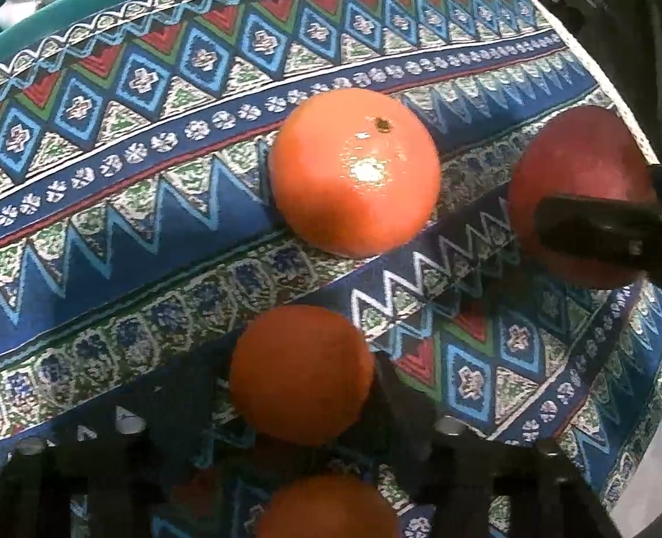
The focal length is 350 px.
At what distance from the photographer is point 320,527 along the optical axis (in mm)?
82

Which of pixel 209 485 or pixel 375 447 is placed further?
pixel 375 447

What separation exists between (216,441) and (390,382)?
7.1 centimetres

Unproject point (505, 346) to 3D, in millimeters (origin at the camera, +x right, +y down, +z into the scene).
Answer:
(88, 38, 157)

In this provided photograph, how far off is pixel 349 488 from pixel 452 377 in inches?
2.88

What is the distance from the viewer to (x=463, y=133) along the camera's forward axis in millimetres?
195

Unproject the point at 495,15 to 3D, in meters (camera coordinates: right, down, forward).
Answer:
(0.161, -0.230, 0.238)

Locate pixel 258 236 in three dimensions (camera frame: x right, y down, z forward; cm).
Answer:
(-3.0, -1.3, 14.5)

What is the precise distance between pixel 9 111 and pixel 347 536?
0.772 ft

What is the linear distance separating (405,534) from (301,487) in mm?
63

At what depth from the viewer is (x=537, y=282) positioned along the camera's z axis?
0.174 m

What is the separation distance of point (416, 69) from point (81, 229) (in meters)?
0.212

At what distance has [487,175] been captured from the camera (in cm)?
19.0

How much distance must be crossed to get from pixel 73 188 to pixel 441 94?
0.706ft

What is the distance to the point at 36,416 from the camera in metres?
0.091

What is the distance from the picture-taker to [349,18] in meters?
0.189

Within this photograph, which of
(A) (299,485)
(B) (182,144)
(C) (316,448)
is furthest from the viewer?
(B) (182,144)

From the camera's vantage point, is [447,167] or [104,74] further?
[447,167]

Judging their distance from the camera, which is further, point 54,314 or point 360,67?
point 360,67

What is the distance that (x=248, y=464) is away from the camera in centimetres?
11.6

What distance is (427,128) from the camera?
0.619ft

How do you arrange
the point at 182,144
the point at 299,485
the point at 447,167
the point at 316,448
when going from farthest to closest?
the point at 447,167
the point at 182,144
the point at 316,448
the point at 299,485

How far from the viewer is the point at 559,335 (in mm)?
165
